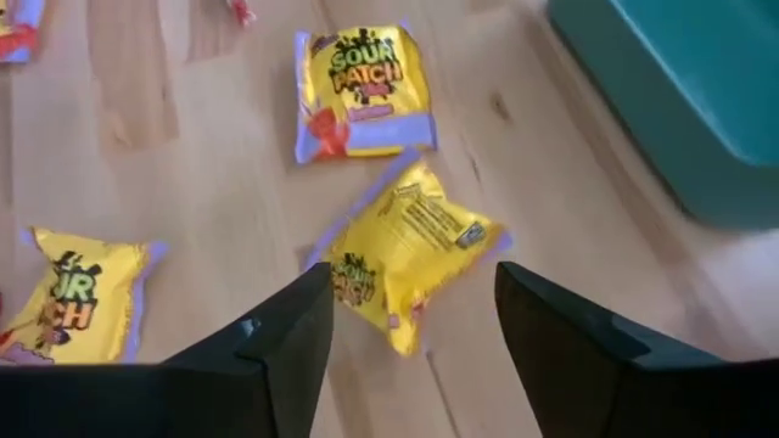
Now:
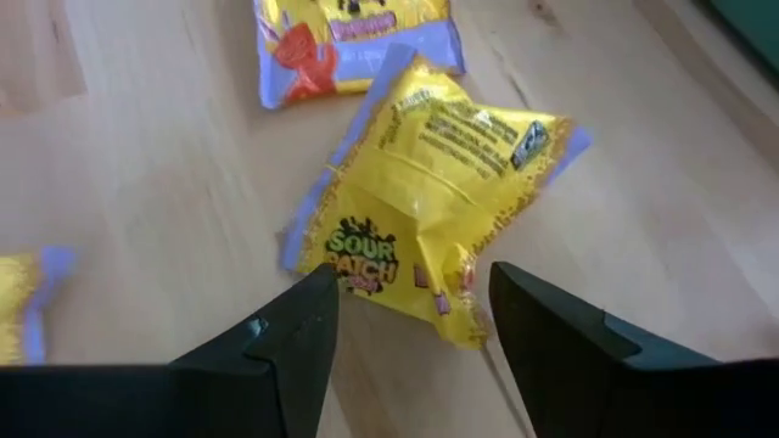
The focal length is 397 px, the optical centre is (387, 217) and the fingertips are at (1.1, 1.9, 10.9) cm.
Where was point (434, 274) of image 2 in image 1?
[391, 302]
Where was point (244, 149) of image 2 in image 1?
[280, 190]
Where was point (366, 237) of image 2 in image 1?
[359, 268]
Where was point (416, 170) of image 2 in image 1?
[394, 236]
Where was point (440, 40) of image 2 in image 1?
[422, 126]
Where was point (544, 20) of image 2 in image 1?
[501, 115]
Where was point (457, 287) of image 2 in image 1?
[407, 313]
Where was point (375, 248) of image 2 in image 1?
[362, 276]
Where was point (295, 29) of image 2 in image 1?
[323, 111]
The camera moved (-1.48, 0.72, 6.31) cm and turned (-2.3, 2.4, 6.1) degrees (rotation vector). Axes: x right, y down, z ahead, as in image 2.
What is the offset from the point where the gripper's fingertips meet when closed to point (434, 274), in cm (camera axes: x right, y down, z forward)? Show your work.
Same point in image 1: (391, 302)
Lens distortion: small
Corrected for the turn = (391, 302) rotated by (2.3, -2.4, -6.1) degrees = (383, 285)
Shift in x = 383 - 434 = -51 px
Pixels from centre = 383 - 387 = -4 px
Depth = (focal length · move right - pixels from centre · move ahead) / shift = (397 · (-1.48) - (-4) · 6.31) / (-51) = (-587.56 - (-25.24)) / (-51) = -562.32 / (-51) = 11.0 cm
Right of the camera = (x - centre x) · depth / focal length = (434 - 387) · 11.0 / 397 = 1.3 cm
Down from the camera = (y - centre y) · depth / focal length = (274 - 217) · 11.0 / 397 = 1.6 cm
Offset = (right, down, depth) - fingertips = (1.3, 1.6, 11.0) - (1.1, 1.9, 10.9) = (0.2, -0.3, 0.1) cm
Between the fingers? yes
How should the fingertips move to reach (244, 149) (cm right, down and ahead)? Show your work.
Same point in image 1: (280, 190)
Lens distortion: small
Corrected for the turn = (280, 190) rotated by (2.3, -2.4, -6.1) degrees = (258, 186)
Shift in y = 186 - 149 = 37 px
Pixels from centre = 186 - 217 = -31 px
Depth = (focal length · move down - pixels from centre · move ahead) / shift = (397 · 0.72 - (-31) · 6.31) / 37 = (285.84 - (-195.61)) / 37 = 481.45 / 37 = 13.0 cm
Right of the camera = (x - centre x) · depth / focal length = (244 - 387) · 13.0 / 397 = -4.7 cm
Down from the camera = (y - centre y) · depth / focal length = (149 - 217) · 13.0 / 397 = -2.2 cm
Offset = (right, down, depth) - fingertips = (-4.7, -2.2, 13.0) - (1.1, 1.9, 10.9) = (-5.8, -4.1, 2.1) cm
Between the fingers? no
